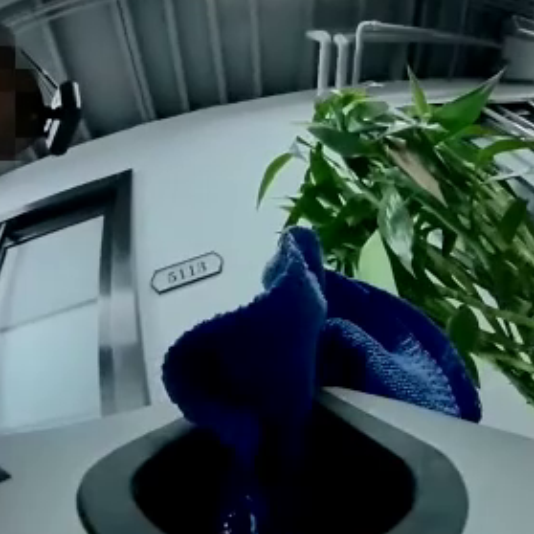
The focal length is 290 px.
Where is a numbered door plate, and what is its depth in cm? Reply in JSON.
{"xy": [201, 267], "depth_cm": 102.2}
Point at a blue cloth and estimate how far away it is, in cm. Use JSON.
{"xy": [245, 376], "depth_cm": 7.8}
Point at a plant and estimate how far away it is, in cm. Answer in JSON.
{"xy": [406, 178], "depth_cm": 42.2}
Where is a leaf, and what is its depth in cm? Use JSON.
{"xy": [393, 215], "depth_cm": 37.0}
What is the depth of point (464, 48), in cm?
227.9
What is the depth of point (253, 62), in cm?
198.5
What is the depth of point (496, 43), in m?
2.247
